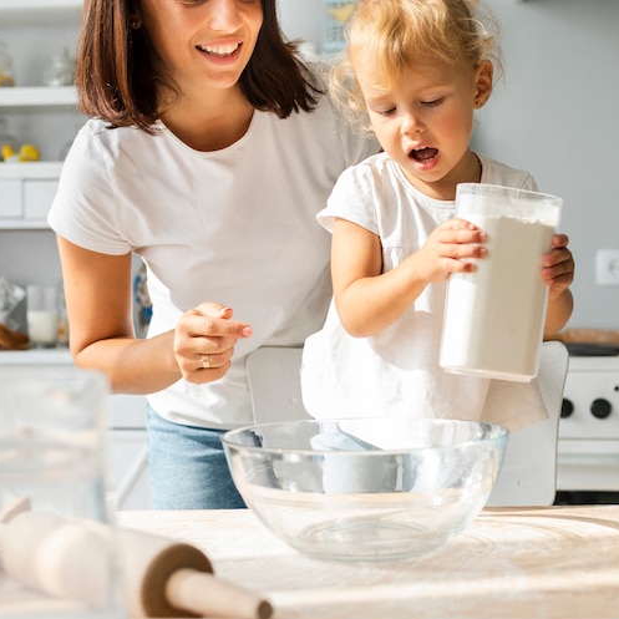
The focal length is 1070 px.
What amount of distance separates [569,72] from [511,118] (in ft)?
0.66

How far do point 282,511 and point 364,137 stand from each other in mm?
827

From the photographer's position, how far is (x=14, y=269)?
10.5ft

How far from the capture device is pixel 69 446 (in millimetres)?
468

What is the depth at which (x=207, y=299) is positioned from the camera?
4.87 ft

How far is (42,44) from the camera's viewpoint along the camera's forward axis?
10.5 ft

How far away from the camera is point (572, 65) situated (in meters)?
2.93

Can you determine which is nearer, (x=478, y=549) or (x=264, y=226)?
(x=478, y=549)

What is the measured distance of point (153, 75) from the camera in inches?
57.1

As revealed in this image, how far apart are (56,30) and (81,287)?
198cm

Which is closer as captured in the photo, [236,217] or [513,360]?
[513,360]

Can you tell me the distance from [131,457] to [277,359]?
1.28 meters

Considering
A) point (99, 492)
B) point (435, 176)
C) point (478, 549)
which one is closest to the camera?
point (99, 492)

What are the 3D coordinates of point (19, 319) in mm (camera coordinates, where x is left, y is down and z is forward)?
(843, 29, 3097)

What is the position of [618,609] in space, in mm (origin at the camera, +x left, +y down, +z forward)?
(-182, 177, 636)

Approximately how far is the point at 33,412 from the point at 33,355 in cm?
233

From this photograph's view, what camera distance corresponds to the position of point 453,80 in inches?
49.2

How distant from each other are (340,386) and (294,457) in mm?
557

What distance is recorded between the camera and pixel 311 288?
1480 millimetres

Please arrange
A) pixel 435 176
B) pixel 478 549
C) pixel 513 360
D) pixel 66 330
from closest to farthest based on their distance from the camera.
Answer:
1. pixel 478 549
2. pixel 513 360
3. pixel 435 176
4. pixel 66 330

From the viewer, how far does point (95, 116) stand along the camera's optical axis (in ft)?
4.69

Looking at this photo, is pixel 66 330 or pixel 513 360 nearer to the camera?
pixel 513 360

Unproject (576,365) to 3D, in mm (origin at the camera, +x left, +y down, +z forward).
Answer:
(-586, 123, 2355)
